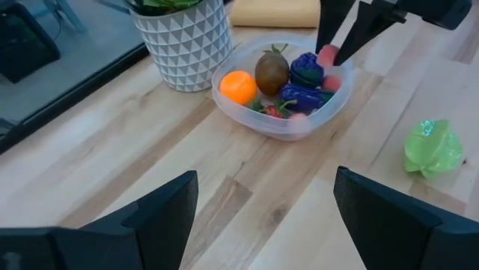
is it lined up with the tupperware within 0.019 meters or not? no
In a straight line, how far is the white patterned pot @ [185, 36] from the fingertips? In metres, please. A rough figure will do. Estimated at 0.28 meters.
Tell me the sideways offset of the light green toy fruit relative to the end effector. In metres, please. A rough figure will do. Around 0.18 meters to the right.
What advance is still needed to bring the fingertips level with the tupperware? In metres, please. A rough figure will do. Approx. 0.17 meters.
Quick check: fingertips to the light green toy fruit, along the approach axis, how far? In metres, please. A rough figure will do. About 0.12 meters, forward only.
